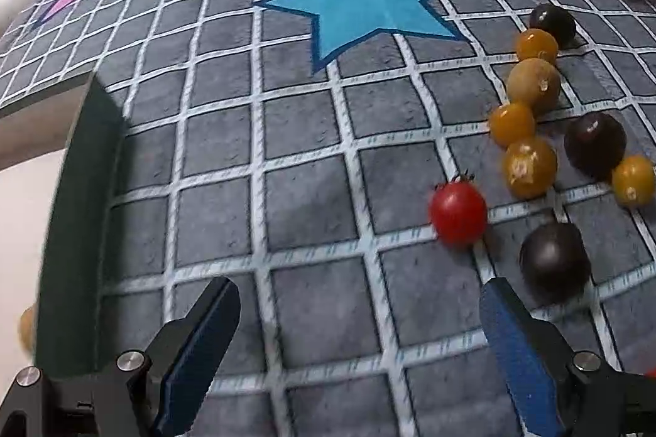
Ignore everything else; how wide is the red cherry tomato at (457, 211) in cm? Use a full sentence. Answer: The red cherry tomato at (457, 211) has a width of 1.9 centimeters.
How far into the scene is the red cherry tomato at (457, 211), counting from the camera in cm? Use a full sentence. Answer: The camera's distance to the red cherry tomato at (457, 211) comes out to 12.4 centimeters.
